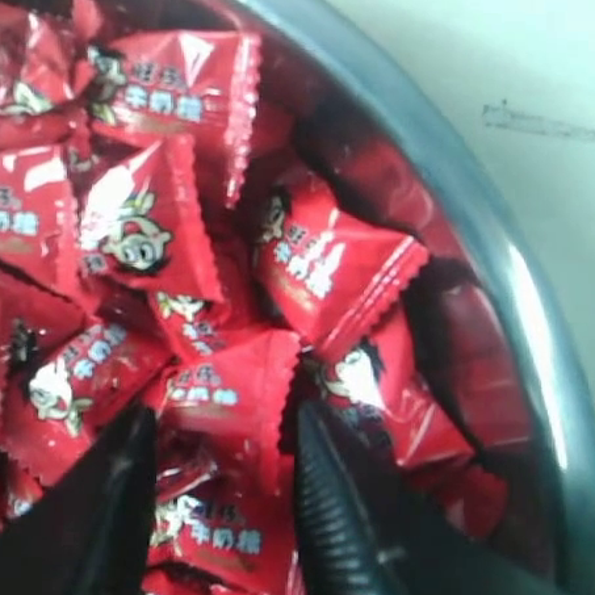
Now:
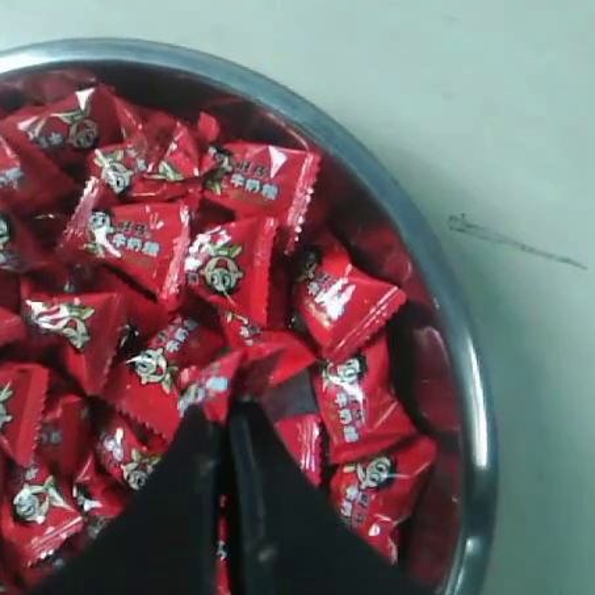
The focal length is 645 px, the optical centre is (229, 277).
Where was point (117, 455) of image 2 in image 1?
hidden
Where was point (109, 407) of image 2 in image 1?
[11, 460]
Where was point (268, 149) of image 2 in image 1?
[178, 37]
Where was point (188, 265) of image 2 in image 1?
[84, 242]
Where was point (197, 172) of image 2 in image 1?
[70, 93]
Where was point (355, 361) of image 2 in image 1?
[361, 356]
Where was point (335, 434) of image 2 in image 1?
hidden
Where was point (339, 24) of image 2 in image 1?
out of view
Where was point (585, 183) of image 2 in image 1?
out of view
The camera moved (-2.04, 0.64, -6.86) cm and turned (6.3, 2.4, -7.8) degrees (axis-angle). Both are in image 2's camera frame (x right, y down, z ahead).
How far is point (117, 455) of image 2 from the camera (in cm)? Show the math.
In image 1: hidden, so can't triangulate
Depth ≈ 19.8 cm
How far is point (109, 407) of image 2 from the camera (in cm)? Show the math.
In image 1: (11, 460)
Lens distortion: small
Without the rotation = (11, 460) rotated by (-6.3, -2.4, 7.8) degrees = (-57, 507)
Disparity in x = -57 - 109 = -166 px
Pixels from centre = -57 - 229 = -286 px
Depth = (focal length · move right - pixels from centre · move ahead) / disparity = (645 · (-2.04) - (-286) · (-6.86)) / (-166) = (-1315.8 - 1961.96) / (-166) = -3277.76 / (-166) = 19.7 cm
